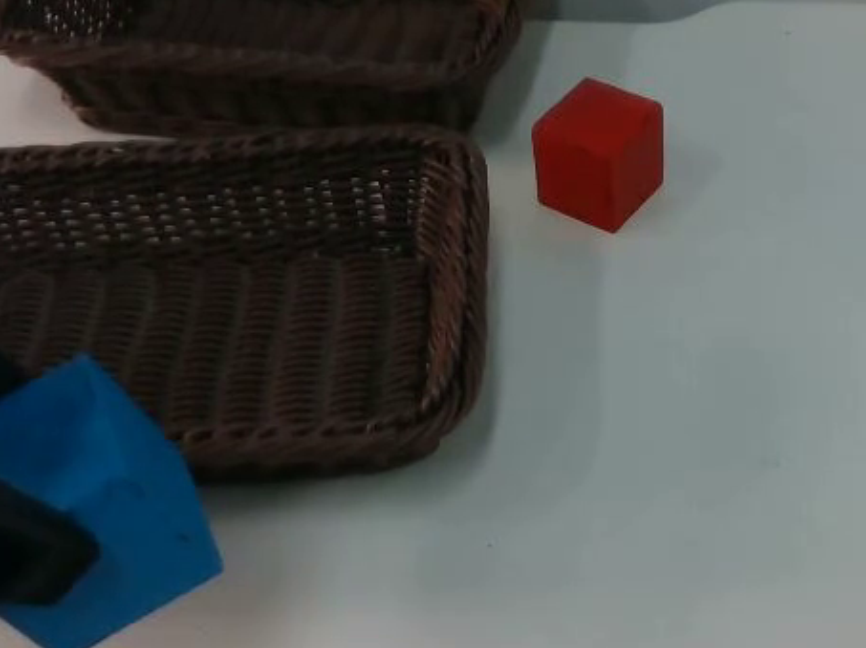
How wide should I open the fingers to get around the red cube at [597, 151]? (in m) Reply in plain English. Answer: 0.074 m, roughly.
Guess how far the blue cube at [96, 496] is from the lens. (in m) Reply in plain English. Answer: Somewhere near 0.281 m.
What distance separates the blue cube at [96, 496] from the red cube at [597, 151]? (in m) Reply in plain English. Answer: Close to 0.339 m.
